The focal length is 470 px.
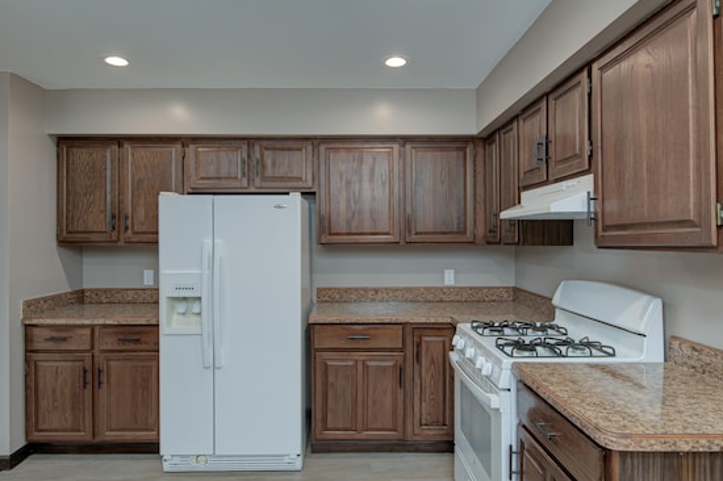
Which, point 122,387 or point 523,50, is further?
point 122,387

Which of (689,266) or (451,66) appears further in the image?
(451,66)

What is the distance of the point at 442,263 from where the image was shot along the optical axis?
12.2 ft

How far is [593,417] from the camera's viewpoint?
1.28 m

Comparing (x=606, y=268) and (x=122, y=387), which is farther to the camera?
(x=122, y=387)

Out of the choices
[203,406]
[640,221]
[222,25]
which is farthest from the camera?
[203,406]

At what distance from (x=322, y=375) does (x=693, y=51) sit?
8.04ft

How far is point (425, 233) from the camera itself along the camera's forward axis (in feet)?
11.0

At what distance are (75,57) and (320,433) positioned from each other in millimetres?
2698

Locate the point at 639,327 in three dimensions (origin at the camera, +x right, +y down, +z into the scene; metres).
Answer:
(1.11, 0.35, 1.91)

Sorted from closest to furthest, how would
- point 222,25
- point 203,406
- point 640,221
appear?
point 640,221 < point 222,25 < point 203,406

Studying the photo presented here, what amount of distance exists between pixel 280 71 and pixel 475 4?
1285mm

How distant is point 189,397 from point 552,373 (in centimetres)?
207

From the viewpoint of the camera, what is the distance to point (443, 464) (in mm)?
2897

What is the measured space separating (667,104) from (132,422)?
3.24 m

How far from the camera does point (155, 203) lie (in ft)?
10.8

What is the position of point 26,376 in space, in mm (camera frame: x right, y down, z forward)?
(-2143, 872, 2951)

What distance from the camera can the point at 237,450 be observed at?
9.03 ft

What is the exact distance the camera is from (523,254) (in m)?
3.52

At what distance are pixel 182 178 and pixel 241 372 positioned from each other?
1.45m

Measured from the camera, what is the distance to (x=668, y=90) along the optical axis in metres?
1.45

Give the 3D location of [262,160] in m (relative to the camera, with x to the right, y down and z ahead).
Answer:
(-0.71, -0.56, 3.32)

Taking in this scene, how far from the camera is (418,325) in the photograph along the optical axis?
3005 millimetres
